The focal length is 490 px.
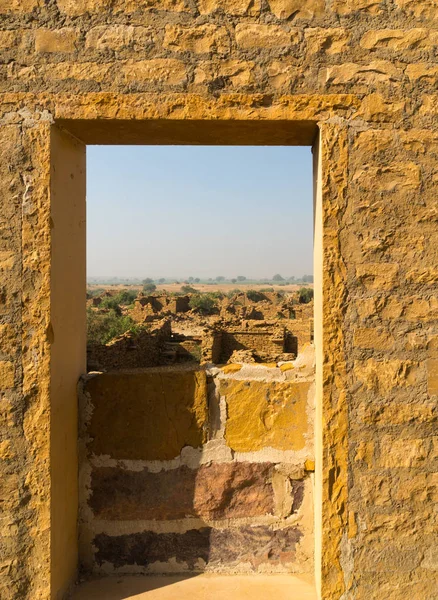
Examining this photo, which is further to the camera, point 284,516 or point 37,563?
point 284,516

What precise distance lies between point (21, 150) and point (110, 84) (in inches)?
18.1

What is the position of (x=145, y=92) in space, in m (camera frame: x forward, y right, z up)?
(2.04, -0.31, 0.86)

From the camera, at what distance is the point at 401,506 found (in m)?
2.03

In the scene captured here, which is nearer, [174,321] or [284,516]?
[284,516]

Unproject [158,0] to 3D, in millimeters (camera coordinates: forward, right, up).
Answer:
(2051, -253, 1255)

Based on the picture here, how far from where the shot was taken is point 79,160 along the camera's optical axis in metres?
2.47

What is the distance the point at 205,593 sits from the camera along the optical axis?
2.25 meters

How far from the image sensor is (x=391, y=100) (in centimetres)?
203

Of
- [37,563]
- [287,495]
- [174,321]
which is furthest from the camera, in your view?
[174,321]

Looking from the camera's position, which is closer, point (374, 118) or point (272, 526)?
point (374, 118)

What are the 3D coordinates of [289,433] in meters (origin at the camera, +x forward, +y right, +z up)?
(2.37, 0.34, -0.65)

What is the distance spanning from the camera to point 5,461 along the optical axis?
2027 millimetres

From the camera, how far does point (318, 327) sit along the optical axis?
2.19 metres

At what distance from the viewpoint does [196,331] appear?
1931cm

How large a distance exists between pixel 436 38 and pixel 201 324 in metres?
20.2

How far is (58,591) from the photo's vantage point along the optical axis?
212cm

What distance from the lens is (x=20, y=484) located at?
202 centimetres

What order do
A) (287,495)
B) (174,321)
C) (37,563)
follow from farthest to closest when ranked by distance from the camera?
(174,321), (287,495), (37,563)

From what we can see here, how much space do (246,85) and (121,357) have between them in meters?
7.36

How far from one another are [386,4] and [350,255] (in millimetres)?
1061

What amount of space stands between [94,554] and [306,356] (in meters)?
1.43

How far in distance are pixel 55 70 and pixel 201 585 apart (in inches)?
93.9
